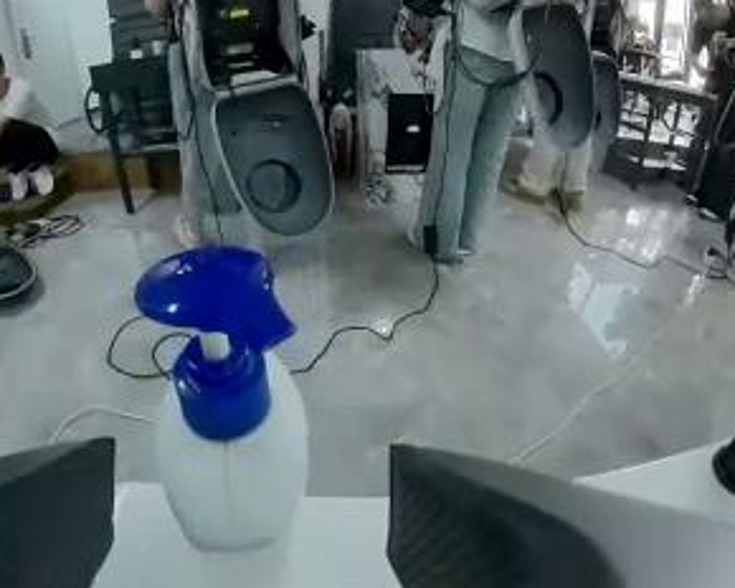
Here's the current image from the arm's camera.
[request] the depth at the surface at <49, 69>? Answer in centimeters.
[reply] 280.2 centimeters, roughly.
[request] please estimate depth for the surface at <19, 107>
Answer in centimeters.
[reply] The camera is 152.3 centimeters from the surface at <19, 107>.
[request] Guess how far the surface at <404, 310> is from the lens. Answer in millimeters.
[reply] Approximately 1407 millimeters.
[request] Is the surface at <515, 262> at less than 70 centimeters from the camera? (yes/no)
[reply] No.
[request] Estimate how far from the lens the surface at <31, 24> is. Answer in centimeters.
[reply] The camera is 237.5 centimeters from the surface at <31, 24>.
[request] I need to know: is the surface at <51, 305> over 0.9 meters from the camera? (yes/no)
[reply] Yes.
